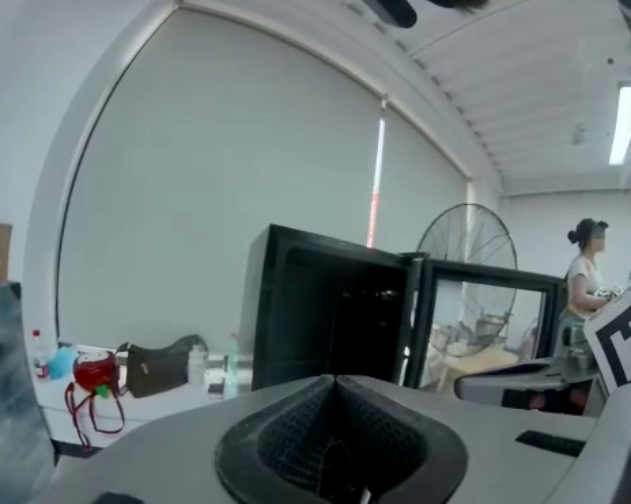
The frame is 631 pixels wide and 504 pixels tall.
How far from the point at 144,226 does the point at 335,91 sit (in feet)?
5.243

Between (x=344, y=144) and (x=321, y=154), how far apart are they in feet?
0.806

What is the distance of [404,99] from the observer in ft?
5.513

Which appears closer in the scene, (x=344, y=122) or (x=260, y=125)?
(x=260, y=125)

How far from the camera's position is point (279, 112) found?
3.907 ft

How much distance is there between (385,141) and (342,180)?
69.4 centimetres

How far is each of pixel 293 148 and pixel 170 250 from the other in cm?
91.0

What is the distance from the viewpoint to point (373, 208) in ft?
5.070

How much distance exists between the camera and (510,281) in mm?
371

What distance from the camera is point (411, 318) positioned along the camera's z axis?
0.497 m

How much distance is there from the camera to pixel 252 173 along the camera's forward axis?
1.110 meters

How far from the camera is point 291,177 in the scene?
1.223 meters

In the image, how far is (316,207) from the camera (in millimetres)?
1294

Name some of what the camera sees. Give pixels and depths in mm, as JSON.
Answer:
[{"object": "fridge", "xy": [331, 317], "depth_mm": 761}]

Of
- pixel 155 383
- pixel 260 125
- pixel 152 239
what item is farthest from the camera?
pixel 260 125

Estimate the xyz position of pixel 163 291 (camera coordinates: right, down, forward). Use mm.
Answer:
(-755, 178, 883)

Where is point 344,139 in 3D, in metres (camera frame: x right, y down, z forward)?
(0.209, -0.848, 1.446)

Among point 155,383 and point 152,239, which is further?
point 152,239
